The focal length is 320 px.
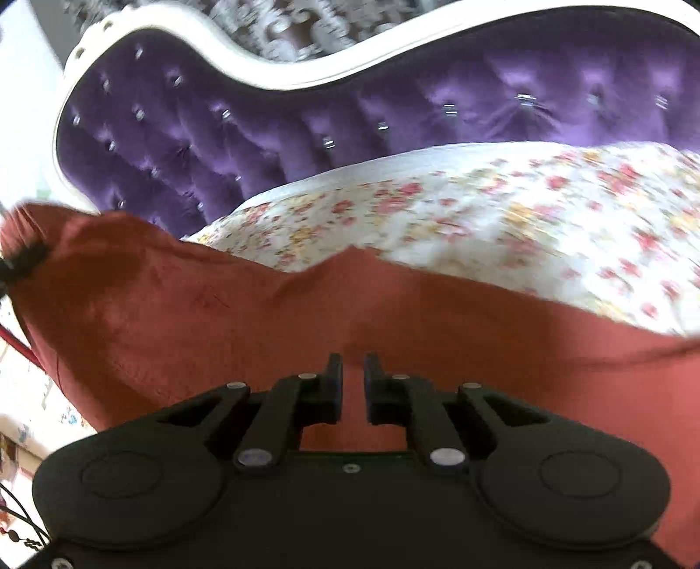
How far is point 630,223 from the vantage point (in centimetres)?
19.2

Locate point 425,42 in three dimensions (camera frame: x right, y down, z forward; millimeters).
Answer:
(91, -304, 319)

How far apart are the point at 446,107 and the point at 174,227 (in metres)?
0.550

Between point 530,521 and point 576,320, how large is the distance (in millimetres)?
157

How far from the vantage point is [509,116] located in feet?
1.031

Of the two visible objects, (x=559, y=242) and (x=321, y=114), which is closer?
(x=559, y=242)

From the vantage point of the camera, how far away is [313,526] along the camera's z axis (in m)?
0.040

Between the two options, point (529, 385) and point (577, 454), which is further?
point (529, 385)

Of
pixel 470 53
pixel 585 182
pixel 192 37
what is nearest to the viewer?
pixel 585 182

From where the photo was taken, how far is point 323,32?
41.9 cm

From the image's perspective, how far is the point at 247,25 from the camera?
0.389m

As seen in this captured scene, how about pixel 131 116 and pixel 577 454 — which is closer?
pixel 577 454

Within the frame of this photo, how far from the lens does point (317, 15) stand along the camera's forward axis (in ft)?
1.304

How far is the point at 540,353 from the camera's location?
0.150 m

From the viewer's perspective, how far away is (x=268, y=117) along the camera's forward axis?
465 millimetres

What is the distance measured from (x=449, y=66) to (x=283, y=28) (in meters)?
0.286

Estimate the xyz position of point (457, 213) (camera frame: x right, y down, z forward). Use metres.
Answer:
(0.098, -0.067, 0.289)

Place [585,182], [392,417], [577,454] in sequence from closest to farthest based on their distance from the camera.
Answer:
[577,454]
[392,417]
[585,182]

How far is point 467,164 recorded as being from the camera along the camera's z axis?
33.5 centimetres

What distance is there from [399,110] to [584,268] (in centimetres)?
30.7

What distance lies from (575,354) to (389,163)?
13.24 inches

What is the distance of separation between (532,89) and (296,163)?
367mm

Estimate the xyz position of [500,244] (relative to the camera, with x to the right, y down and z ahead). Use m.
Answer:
(0.119, -0.033, 0.242)
